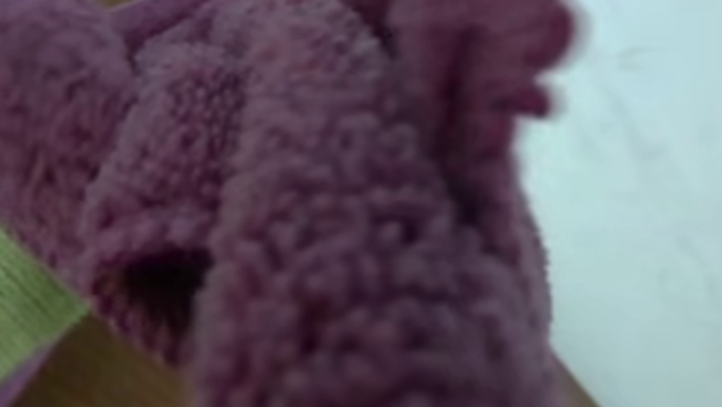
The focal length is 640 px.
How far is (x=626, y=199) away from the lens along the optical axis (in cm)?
39.7

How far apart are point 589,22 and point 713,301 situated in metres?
0.24

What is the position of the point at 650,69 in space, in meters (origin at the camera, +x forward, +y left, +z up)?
(0.327, -0.157, 0.073)

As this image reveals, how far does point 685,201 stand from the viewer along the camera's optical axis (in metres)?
0.38

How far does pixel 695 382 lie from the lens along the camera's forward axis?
50.1 centimetres

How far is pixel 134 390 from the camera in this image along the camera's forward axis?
0.968 ft

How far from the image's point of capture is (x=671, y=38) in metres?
0.31

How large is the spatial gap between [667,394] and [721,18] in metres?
0.36

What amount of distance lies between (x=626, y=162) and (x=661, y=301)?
0.449ft

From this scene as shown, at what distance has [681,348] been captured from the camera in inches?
18.78

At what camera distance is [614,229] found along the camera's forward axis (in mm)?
419

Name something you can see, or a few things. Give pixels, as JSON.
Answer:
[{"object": "purple cloth", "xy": [349, 256]}]

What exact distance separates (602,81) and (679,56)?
0.04 meters

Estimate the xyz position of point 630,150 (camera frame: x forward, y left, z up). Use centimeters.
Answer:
(36.9, -16.3, 3.2)

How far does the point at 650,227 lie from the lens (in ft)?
1.33
